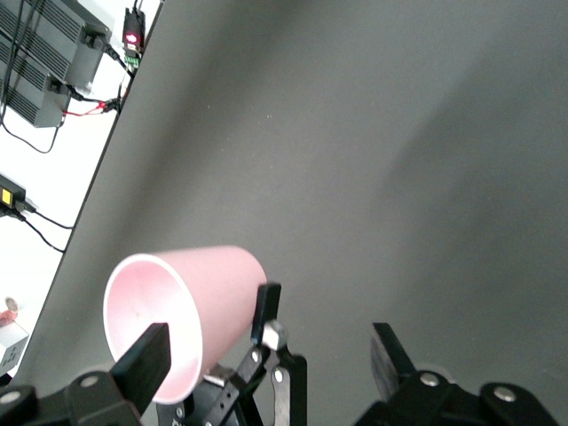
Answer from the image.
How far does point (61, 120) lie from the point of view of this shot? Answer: Around 0.685 metres.
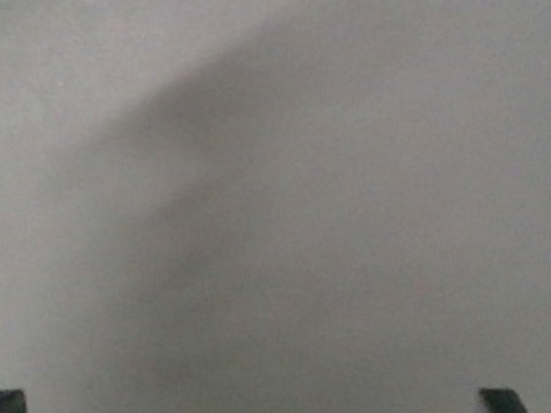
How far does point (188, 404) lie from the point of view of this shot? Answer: Around 0.760 metres.
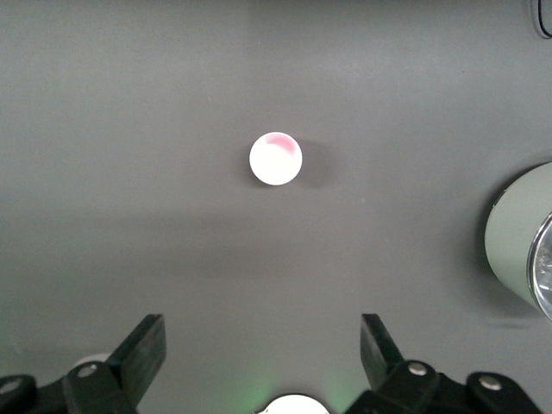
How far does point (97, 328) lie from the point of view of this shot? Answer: Around 0.682 metres.
